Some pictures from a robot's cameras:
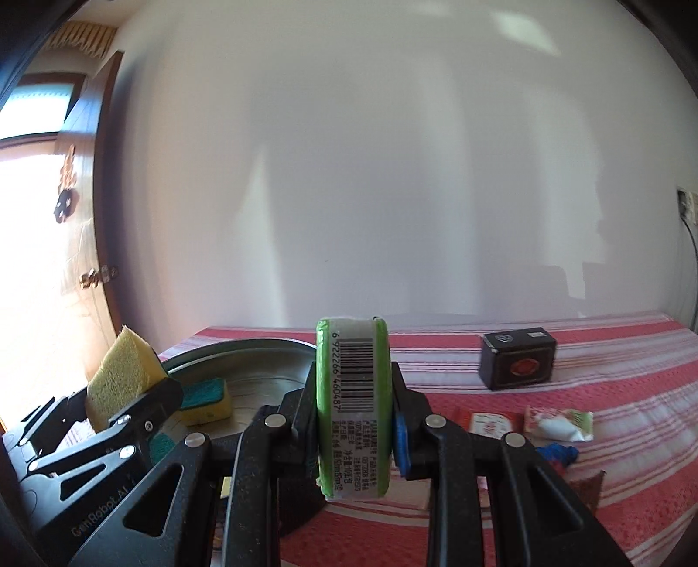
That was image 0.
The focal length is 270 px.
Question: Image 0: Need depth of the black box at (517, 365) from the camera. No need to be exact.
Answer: 10 inches

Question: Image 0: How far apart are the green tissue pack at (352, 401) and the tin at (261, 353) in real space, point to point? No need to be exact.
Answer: 11 inches

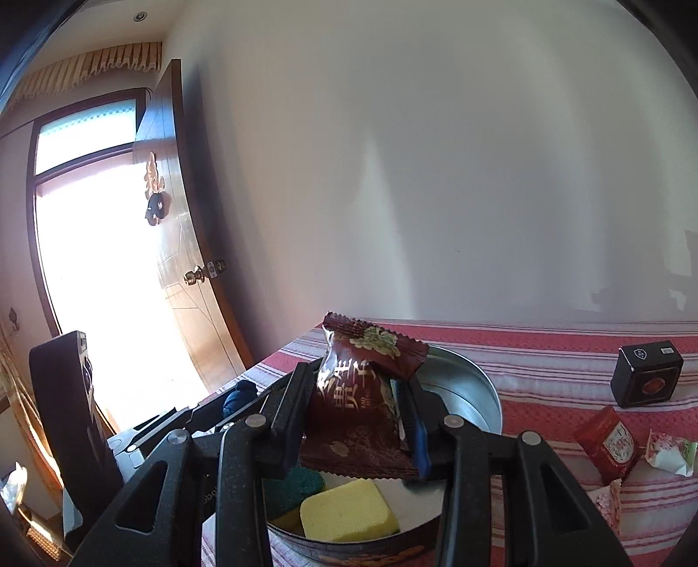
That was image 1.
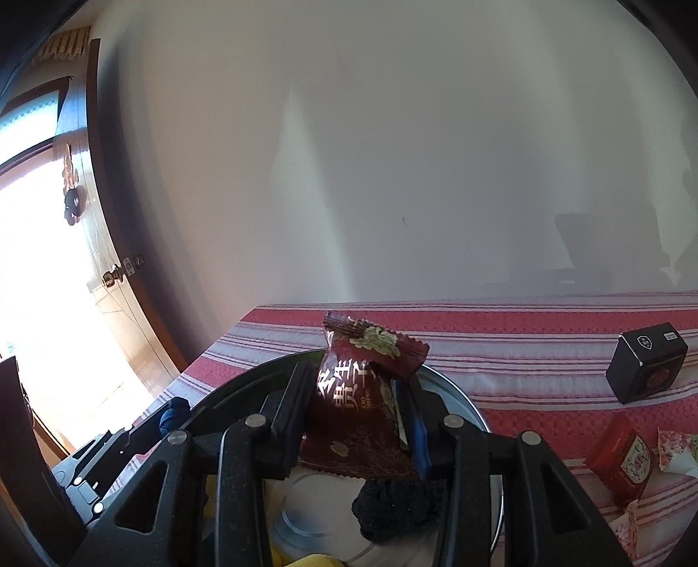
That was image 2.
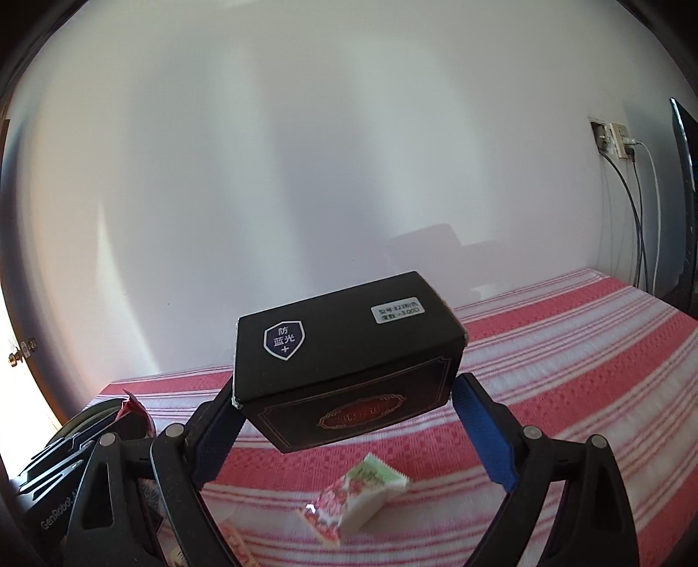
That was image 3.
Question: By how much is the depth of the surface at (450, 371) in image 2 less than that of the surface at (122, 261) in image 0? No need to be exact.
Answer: 17 inches

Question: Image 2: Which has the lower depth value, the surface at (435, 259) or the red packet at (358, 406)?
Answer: The red packet at (358, 406)

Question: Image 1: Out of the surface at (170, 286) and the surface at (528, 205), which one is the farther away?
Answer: The surface at (170, 286)

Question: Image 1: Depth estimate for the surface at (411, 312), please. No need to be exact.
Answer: 23 inches

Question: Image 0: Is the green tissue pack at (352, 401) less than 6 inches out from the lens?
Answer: Yep

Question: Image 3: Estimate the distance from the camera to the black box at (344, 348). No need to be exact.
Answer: 4 inches

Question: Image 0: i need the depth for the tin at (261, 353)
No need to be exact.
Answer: 13 inches

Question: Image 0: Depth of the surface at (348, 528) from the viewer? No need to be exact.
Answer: 5 inches

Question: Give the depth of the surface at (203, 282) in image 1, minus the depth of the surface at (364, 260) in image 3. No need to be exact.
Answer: 17 inches

